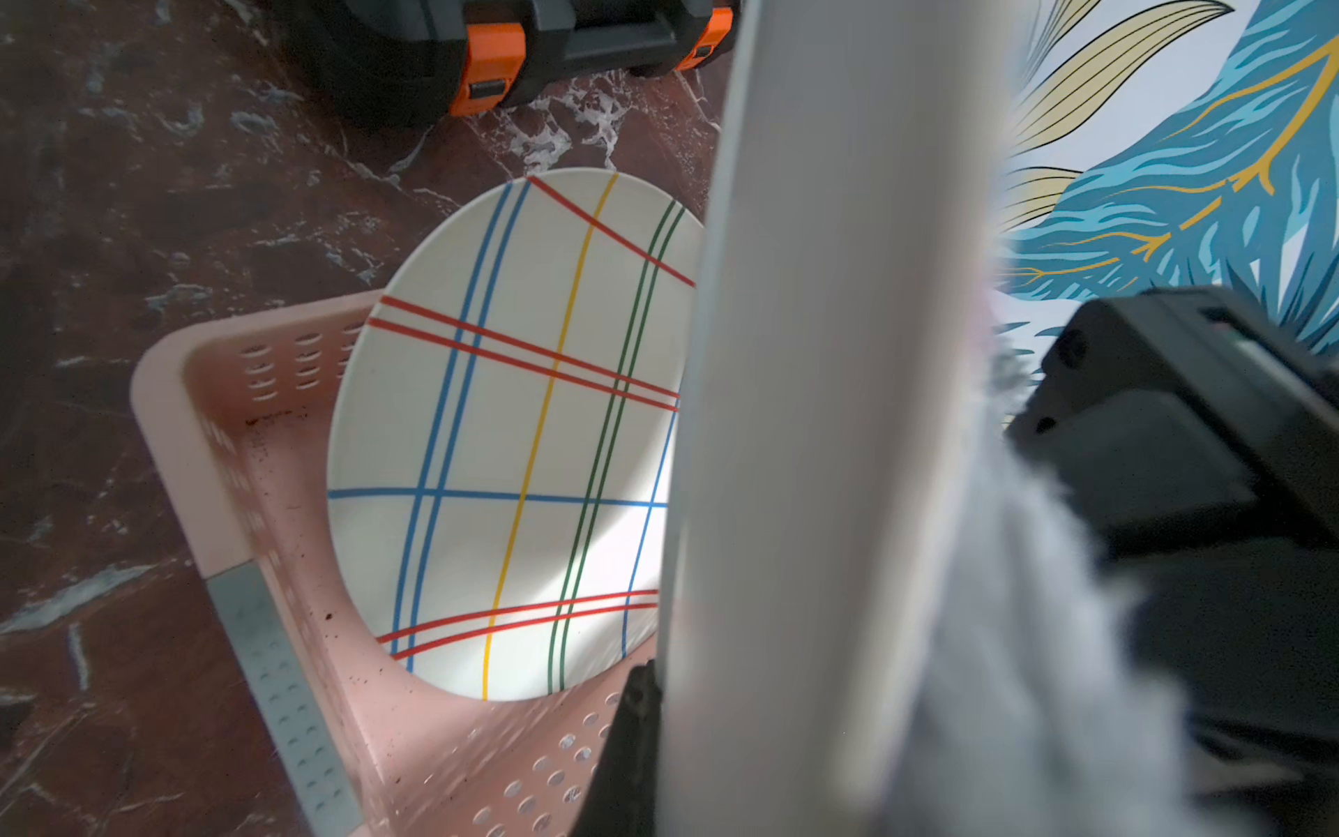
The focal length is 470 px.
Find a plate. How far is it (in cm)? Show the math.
Pixel: (509, 402)
Opposite edges: (472, 697), (535, 175)
Apparent size = √((535 - 472)² + (697 - 175)²) = 526 px
Real size ≈ 21.7 cm
Depth = focal length × real size / apparent size = 470 × 21.7 / 526 = 19.4 cm
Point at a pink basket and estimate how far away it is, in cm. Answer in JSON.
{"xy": [453, 765], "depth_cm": 22.3}
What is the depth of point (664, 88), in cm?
42.1
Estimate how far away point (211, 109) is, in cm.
21.5
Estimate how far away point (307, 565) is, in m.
0.20
